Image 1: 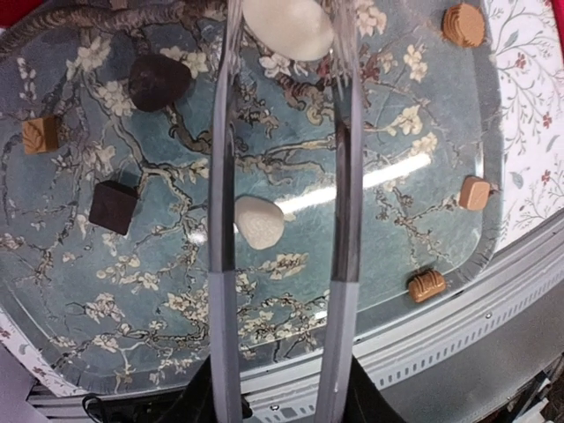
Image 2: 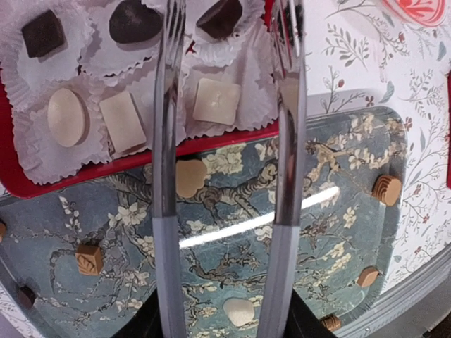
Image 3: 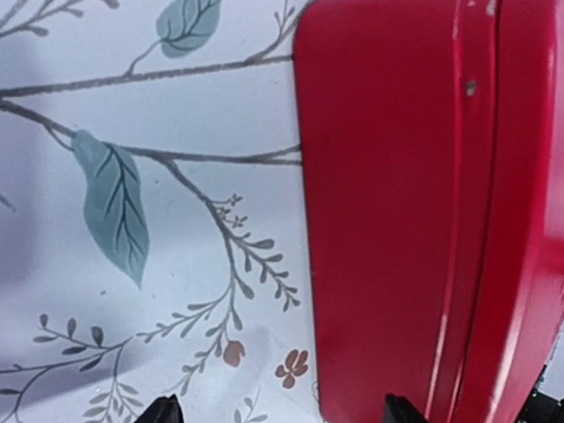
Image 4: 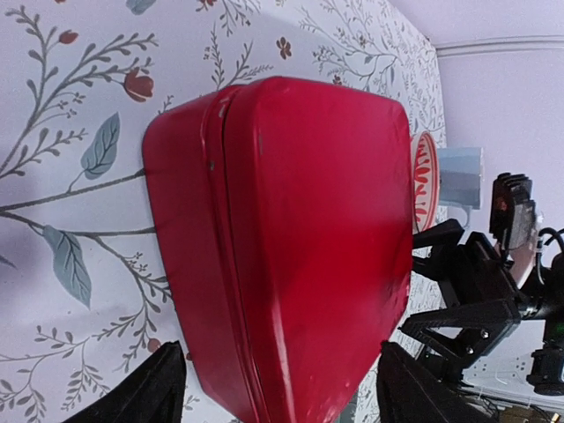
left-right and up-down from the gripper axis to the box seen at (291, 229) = right by 0.1 inches, up by 1.4 inches
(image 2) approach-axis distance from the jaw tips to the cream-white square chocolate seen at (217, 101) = 3.5 inches
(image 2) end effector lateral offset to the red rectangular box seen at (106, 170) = left by 2.5 inches
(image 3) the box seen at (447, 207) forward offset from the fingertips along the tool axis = 0.7 inches
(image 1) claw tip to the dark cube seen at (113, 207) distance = 5.0 inches
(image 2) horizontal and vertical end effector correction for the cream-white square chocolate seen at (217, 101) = left by 0.2 inches, up by 2.4 inches
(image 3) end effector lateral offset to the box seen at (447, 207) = right by 1.5 inches
